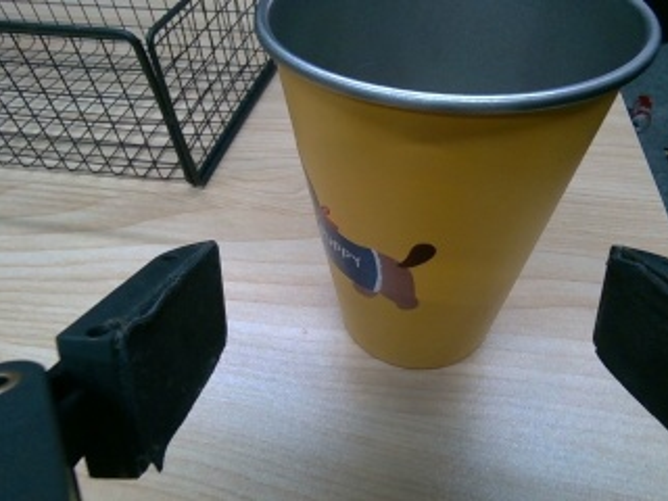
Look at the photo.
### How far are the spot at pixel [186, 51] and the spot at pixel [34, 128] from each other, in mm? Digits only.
119

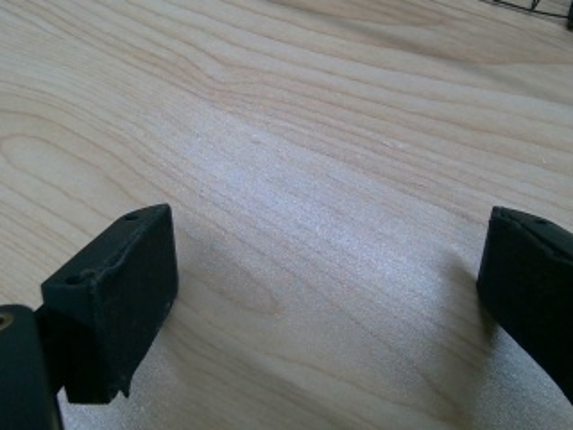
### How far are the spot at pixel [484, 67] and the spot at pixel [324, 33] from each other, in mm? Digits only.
59

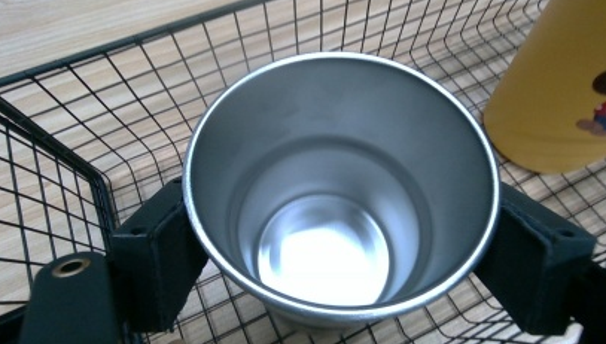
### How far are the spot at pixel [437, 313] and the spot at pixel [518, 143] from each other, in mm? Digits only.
93

